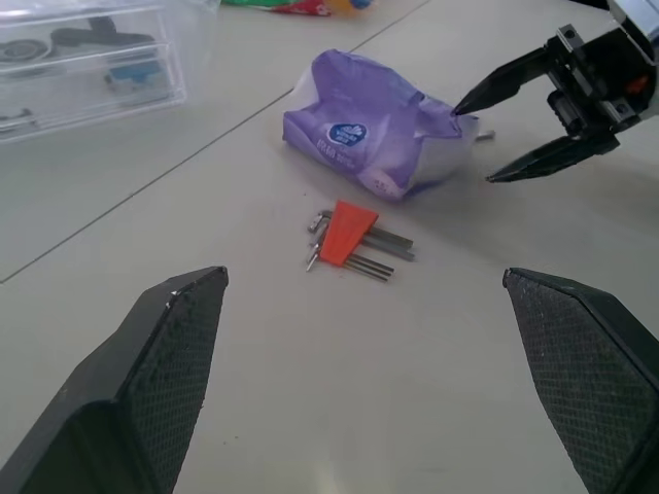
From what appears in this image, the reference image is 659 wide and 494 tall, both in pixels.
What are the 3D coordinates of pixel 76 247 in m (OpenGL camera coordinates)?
(-0.151, 0.002, -0.242)

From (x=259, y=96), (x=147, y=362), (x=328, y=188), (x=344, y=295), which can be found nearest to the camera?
(x=147, y=362)

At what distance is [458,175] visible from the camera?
0.311 meters

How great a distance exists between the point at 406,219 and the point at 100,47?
0.263 m

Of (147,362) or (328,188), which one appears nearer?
(147,362)

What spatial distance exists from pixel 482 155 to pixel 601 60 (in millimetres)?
103

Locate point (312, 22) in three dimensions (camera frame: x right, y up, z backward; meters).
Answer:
(-0.019, 0.274, -0.480)

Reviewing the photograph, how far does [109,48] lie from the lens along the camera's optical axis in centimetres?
30.7

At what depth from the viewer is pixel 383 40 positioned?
46.0cm

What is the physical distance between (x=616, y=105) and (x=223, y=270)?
0.256m

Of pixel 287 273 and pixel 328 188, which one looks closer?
pixel 287 273

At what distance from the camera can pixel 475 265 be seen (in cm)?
25.4

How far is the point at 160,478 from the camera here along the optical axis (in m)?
0.065

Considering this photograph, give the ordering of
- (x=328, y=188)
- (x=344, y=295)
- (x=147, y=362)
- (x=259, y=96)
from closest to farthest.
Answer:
(x=147, y=362)
(x=344, y=295)
(x=328, y=188)
(x=259, y=96)

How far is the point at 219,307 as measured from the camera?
97mm

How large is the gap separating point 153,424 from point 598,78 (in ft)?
0.966

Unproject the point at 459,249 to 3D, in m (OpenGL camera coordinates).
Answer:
(0.085, 0.001, -0.262)

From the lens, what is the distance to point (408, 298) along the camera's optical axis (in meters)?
0.235

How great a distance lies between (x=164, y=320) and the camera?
0.226ft

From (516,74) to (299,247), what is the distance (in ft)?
0.627

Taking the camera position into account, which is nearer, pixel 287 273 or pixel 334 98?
pixel 287 273

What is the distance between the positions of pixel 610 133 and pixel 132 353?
0.285m

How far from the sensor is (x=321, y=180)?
0.298 meters
